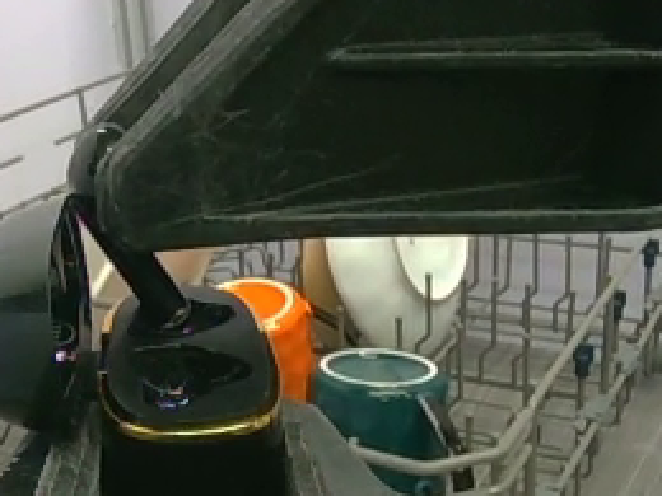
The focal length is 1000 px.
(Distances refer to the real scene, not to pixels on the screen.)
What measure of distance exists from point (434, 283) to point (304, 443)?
0.646 m

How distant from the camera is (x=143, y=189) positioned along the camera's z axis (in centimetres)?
12.9

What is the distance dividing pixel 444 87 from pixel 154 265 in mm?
46

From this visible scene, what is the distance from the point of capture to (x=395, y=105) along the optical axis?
13.8cm

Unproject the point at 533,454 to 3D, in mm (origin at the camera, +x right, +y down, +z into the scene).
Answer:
(105, 109, 537)

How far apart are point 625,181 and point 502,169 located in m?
0.017

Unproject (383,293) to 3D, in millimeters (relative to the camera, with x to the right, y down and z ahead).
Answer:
(36, 34, 725)

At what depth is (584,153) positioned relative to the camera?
14.9cm

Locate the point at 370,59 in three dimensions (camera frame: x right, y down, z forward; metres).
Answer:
(0.005, -0.024, 0.134)

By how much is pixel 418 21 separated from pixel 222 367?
0.172 feet

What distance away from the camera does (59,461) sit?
10.9 cm

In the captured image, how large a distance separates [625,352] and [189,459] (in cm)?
67.5

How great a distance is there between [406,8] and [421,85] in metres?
0.010

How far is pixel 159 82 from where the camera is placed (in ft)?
0.492

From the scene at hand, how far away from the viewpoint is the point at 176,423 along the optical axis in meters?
0.115

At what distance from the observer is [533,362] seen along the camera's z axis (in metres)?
0.849

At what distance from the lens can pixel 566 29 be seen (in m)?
0.143

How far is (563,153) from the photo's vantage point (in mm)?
149
